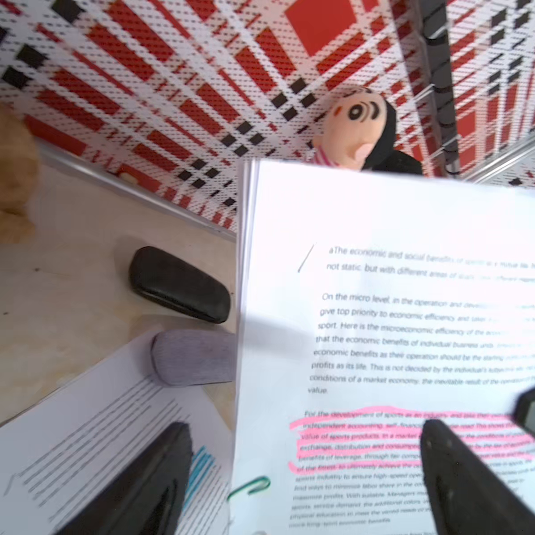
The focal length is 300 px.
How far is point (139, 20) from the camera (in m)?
0.32
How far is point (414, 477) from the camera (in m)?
0.15
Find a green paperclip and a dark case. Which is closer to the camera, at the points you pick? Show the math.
Green paperclip: pixel (259, 484), depth ≈ 14.0 cm
Dark case: pixel (167, 280), depth ≈ 38.2 cm
Compare the depths: 14.0 < 38.2
Closer: green paperclip
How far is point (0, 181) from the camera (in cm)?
23.6
